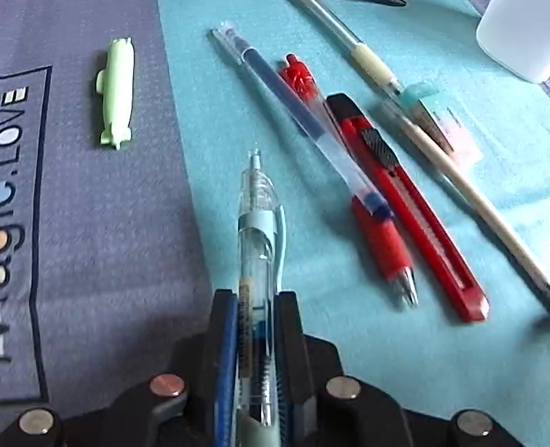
- Point (109, 181) is how far from the camera?
- approximately 16.3 cm
- Give the 3D distance separating point (528, 363) and point (134, 97).
- approximately 21.4 cm
- What distance separates point (93, 125) from the camera?
- approximately 17.5 cm
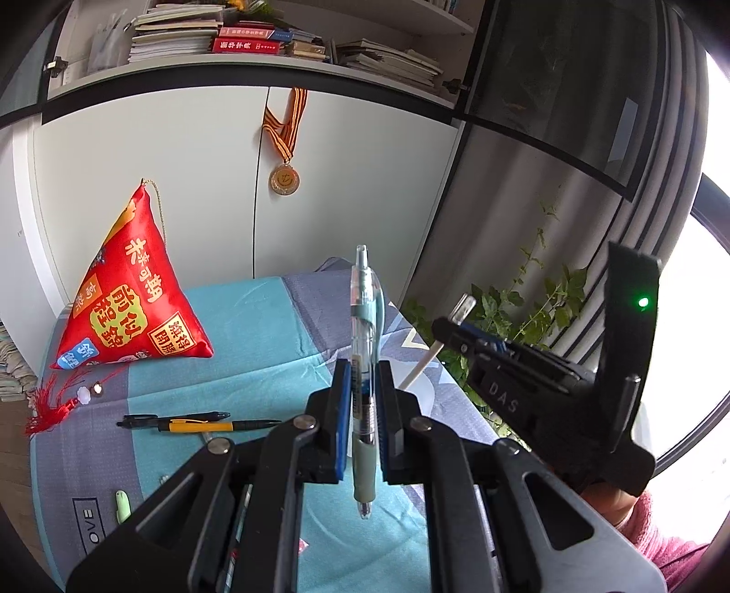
- Point (304, 400) is how far from the camera?
- approximately 29.5 cm
- Give the 3D distance separating point (309, 527) and point (371, 144).
- approximately 69.5 cm
- What distance separates point (371, 144) from the camera?
- approximately 58.6 cm
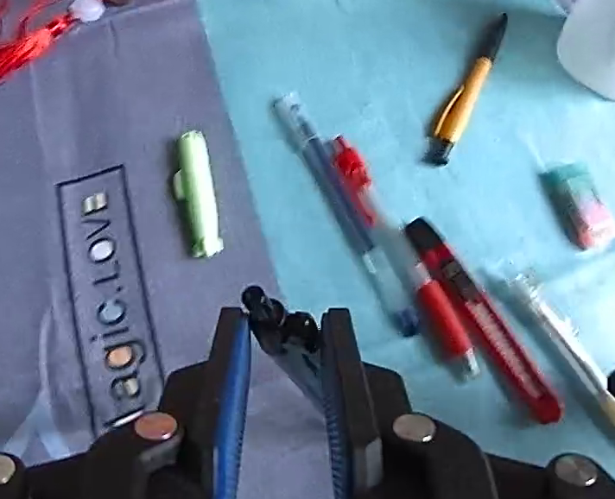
- Point (212, 25) is how far from the camera?
- approximately 30.4 cm
- Give the 3D distance separating point (212, 25) and point (29, 382).
- approximately 23.1 cm
- What distance separates point (142, 35) from the camera?
- approximately 29.9 cm
